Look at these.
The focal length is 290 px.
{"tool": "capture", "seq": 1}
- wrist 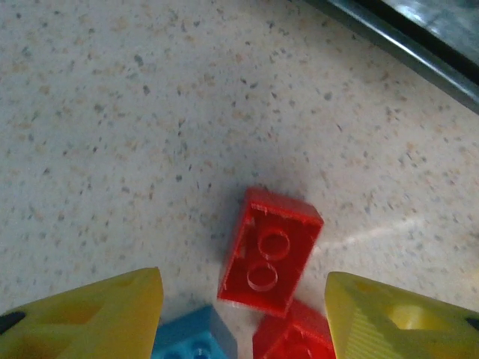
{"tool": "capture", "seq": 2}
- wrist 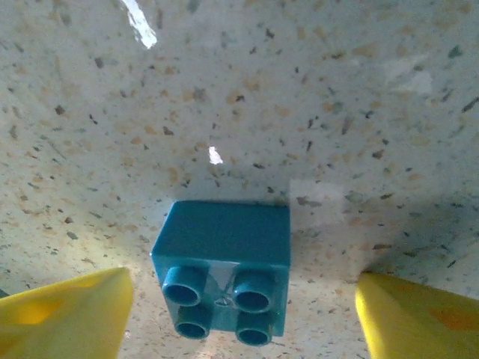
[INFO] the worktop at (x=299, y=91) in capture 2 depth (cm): 5.9
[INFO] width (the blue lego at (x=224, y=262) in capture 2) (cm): 3.1
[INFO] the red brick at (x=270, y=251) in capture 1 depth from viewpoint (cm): 12.0
